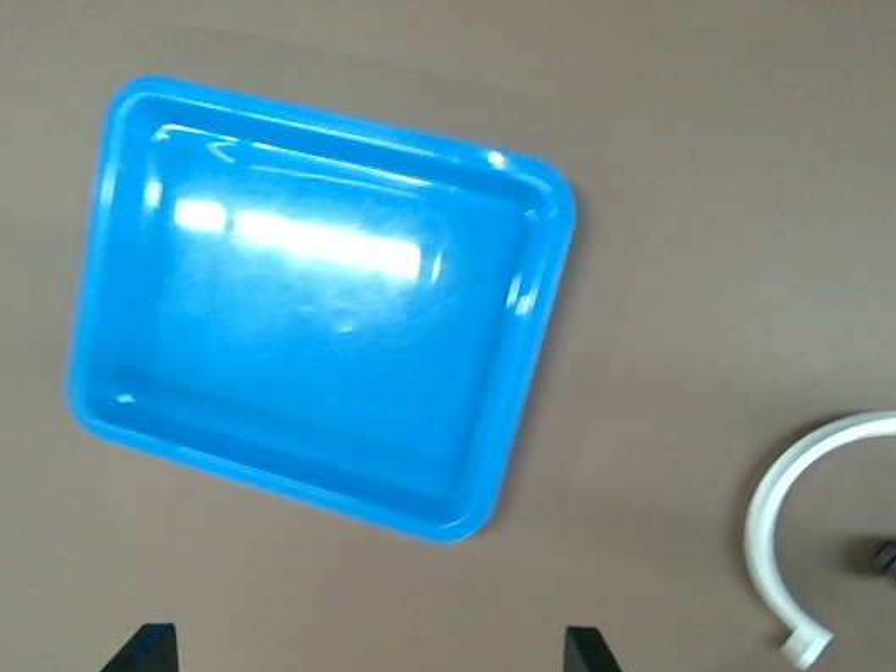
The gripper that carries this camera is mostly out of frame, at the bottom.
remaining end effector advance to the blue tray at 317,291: 32.7 cm
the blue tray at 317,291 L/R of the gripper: Left
